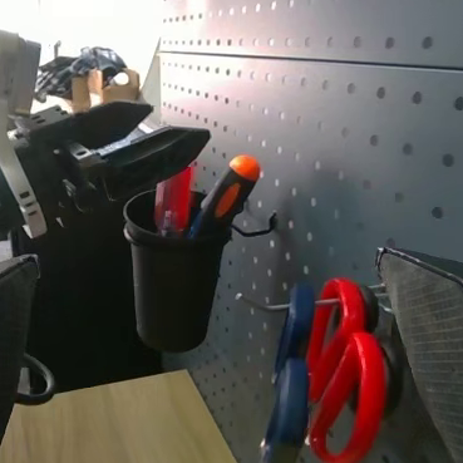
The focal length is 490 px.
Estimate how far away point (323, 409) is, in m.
0.24
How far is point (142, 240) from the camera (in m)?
0.37
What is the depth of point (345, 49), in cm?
27.1
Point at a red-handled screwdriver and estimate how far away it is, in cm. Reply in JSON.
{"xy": [230, 192], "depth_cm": 35.2}
